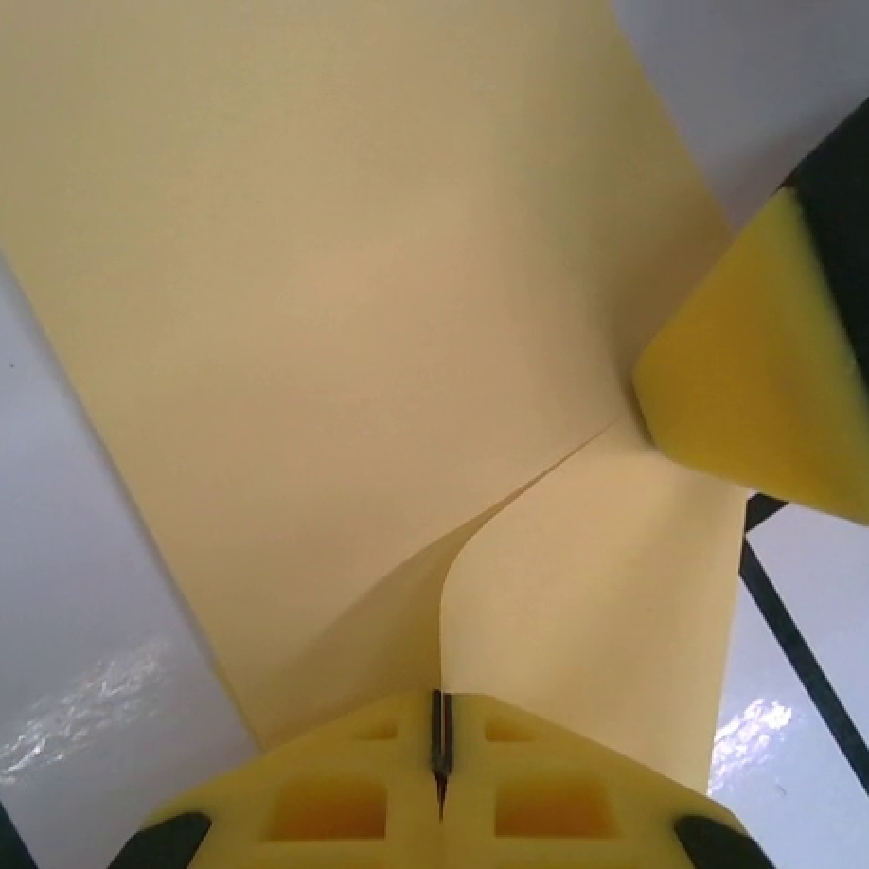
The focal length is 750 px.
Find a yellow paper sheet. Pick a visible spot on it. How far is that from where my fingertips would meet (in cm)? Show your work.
Where the fingertips would meet: pixel (443, 731), depth ≈ 9.4 cm
Yellow paper sheet: pixel (349, 256), depth ≈ 10.3 cm
Ahead = object depth − fingertip depth = 10.3 − 9.4 = 0.9 cm
Right of the fingertips ≈ -1.3 cm
Down from the fingertips ≈ -6.2 cm
Total distance = √(ahead² + right² + down²) = √(0.9² + (-1.3)² + (-6.2)²) = 6.4 cm
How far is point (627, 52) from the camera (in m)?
0.12
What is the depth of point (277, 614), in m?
0.09
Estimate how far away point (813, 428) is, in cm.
7.4
